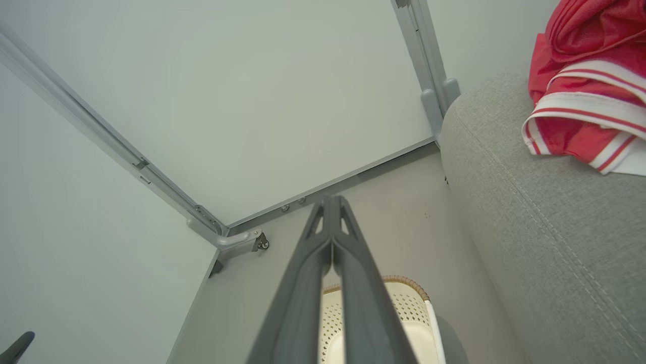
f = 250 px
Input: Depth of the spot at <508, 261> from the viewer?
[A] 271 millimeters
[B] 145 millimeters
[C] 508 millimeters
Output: A
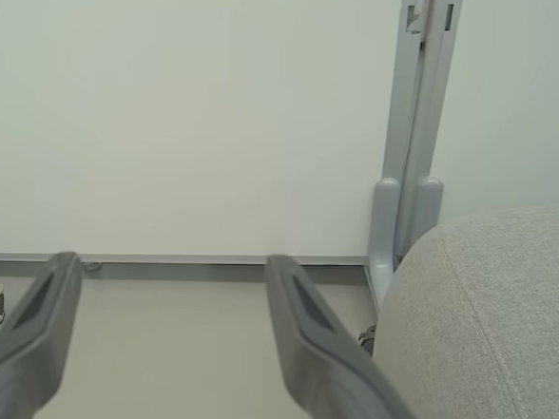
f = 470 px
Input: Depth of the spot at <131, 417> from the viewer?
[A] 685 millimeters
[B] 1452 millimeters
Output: A
